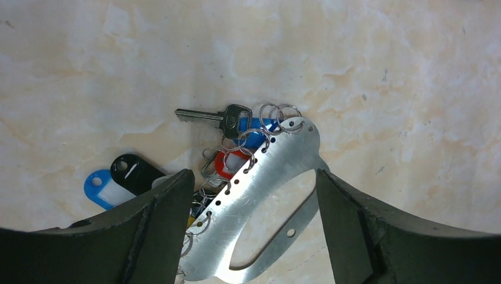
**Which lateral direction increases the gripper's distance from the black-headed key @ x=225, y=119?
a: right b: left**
a

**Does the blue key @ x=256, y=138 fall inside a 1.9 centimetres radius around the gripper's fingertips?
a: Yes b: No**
b

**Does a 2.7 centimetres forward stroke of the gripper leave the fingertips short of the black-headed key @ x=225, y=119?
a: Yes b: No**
a

